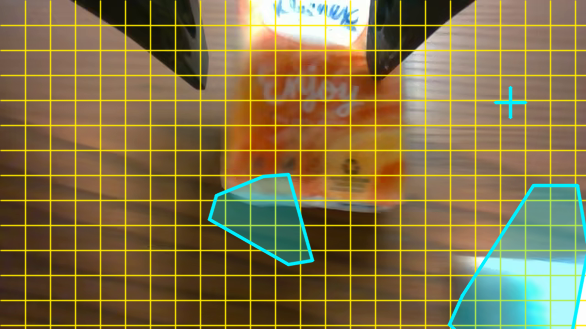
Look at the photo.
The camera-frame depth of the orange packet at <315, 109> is 0.097 meters.
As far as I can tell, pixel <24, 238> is 0.115 meters from the camera.
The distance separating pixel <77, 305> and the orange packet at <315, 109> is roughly 0.113 meters.
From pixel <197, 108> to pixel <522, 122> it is 0.128 meters.
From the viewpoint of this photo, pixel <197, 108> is 0.122 meters away.
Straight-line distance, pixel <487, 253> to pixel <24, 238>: 0.175 meters.
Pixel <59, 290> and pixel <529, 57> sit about 0.204 meters from each other.
